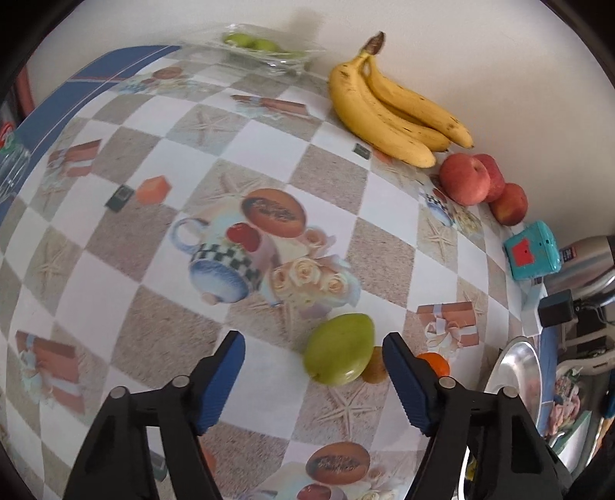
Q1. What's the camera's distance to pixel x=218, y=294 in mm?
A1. From the viewpoint of this photo, pixel x=218, y=294 is 148 mm away.

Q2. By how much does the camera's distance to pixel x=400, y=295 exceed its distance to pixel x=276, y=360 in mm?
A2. Compared with pixel x=276, y=360, pixel x=400, y=295 is farther from the lens by 46 mm.

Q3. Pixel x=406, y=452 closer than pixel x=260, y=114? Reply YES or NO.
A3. YES.

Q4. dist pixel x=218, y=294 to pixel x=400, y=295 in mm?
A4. Between pixel x=218, y=294 and pixel x=400, y=295, the distance is 145 mm.

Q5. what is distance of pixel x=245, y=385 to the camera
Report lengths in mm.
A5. In this image, the depth of pixel x=245, y=385 is roughly 135 mm.

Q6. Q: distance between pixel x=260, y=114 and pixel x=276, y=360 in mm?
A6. The real-world distance between pixel x=260, y=114 and pixel x=276, y=360 is approximately 237 mm.

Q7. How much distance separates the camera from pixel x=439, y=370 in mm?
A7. Measured from the camera, pixel x=439, y=370 is 148 mm away.

